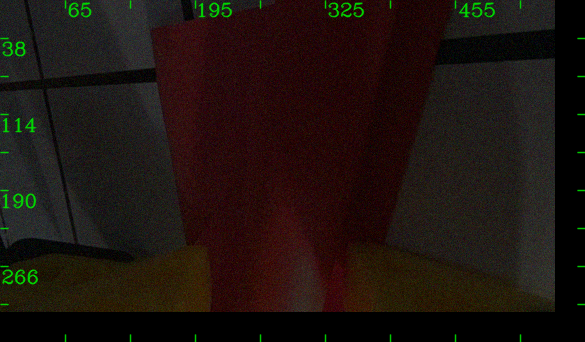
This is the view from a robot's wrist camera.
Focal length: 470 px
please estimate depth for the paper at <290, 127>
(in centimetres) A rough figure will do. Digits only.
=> 8
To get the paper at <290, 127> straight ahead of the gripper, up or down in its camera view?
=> up
